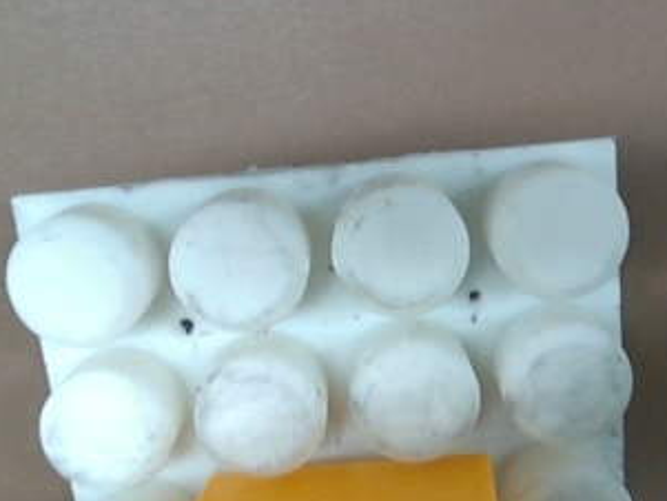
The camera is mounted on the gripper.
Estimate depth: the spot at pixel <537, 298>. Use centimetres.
17.7 centimetres
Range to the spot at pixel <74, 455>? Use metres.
0.178 metres
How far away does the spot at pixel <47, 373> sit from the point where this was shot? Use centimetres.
19.0 centimetres
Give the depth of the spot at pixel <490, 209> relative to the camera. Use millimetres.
172 millimetres
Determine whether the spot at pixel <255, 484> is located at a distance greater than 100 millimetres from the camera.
yes
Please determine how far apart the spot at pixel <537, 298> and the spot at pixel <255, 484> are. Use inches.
2.8 inches
